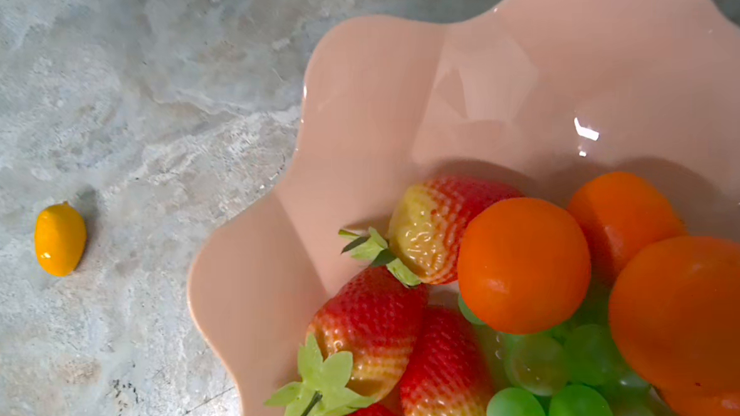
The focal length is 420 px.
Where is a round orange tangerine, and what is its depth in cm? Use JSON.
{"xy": [524, 253], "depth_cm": 14.0}
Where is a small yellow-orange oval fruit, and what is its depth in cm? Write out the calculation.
Location: (61, 235)
Opposite edges: (60, 203), (60, 275)
Span in pixels = 275 - 203 = 72 px
Actual span ≈ 3.9 cm
Depth = focal length * actual span / span in pixels = 420 * 3.9 / 72 = 22.8 cm
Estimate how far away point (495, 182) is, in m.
0.181
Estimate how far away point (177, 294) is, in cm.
23.9
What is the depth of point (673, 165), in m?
0.162
